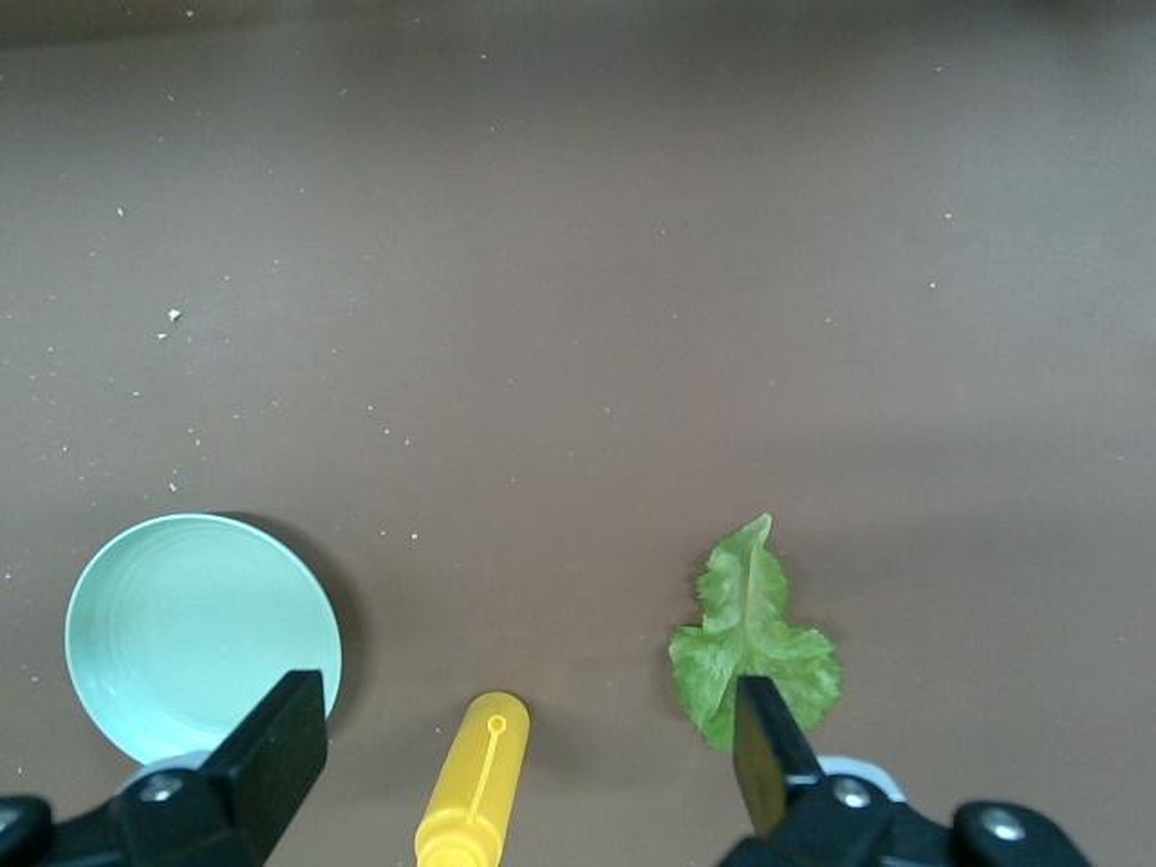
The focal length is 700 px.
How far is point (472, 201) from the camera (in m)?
0.469
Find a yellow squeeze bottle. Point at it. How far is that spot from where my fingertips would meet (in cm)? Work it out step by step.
Where the fingertips would meet: pixel (537, 691), depth ≈ 16.4 cm
Yellow squeeze bottle: pixel (474, 788), depth ≈ 39.1 cm
Forward = object depth - fingertip depth = 39.1 - 16.4 = 22.7 cm
Right of the fingertips ≈ -5.0 cm
Down from the fingertips ≈ 13.8 cm
Distance = √(forward² + right² + down²) = √(22.7² + (-5.0)² + 13.8²) = 27.0 cm
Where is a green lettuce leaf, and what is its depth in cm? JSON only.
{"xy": [752, 643], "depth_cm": 48.4}
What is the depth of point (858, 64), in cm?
45.1
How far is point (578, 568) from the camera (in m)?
0.497
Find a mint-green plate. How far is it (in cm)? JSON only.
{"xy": [201, 633], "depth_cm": 50.5}
